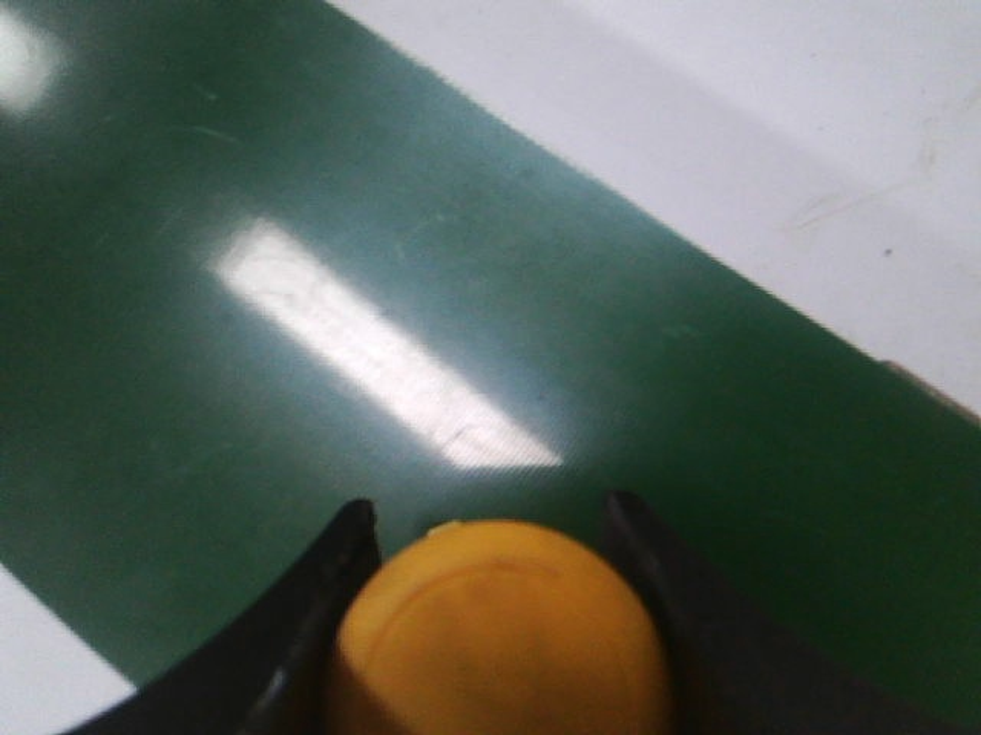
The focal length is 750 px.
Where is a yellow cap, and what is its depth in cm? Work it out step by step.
Position in the image: (495, 628)
Edges: (341, 627), (653, 627)
Size in the image = 653 - 341 = 312 px
Real size ≈ 3.5 cm
Depth = focal length * real size / size in the image = 750 * 3.5 / 312 = 8.4 cm
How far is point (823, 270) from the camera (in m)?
0.233
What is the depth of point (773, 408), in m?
0.157
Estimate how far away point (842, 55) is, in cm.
24.6
